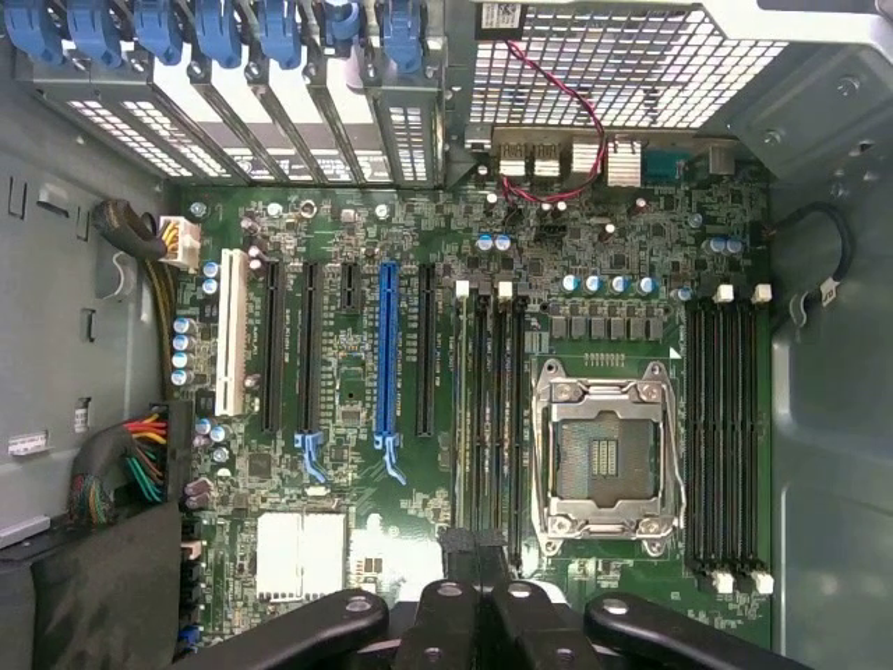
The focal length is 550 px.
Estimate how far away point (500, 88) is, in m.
0.231
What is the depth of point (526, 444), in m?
0.293
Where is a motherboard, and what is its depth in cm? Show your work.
Location: (413, 363)
Edges: (196, 409), (769, 406)
Size in the image = sqrt((769 - 196)^2 + (409 - 406)^2) = 573 px
Real size ≈ 30.8 cm
Distance = focal length * real size / size in the image = 550 * 30.8 / 573 = 29.6 cm
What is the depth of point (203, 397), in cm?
29.0
